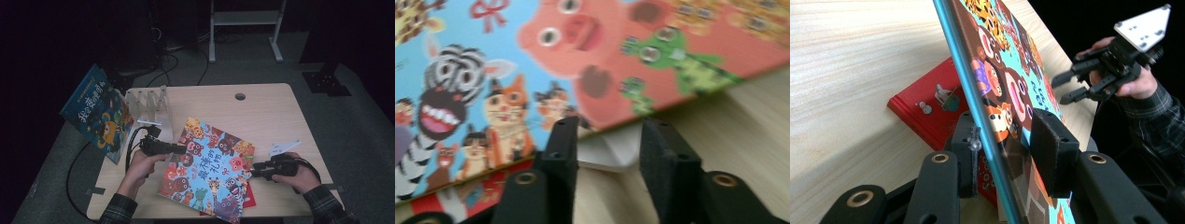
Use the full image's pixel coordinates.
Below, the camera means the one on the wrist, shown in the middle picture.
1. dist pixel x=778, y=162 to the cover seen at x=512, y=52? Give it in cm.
My estimate is 14.7 centimeters.
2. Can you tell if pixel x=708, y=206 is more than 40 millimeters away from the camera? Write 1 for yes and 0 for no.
1
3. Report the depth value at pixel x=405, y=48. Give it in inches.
Its depth is about 6.8 inches.
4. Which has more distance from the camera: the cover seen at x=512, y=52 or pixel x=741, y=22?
It would be the cover seen at x=512, y=52.
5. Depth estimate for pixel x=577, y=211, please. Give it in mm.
I'd estimate 125 millimeters.
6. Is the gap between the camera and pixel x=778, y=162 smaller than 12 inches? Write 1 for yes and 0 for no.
1
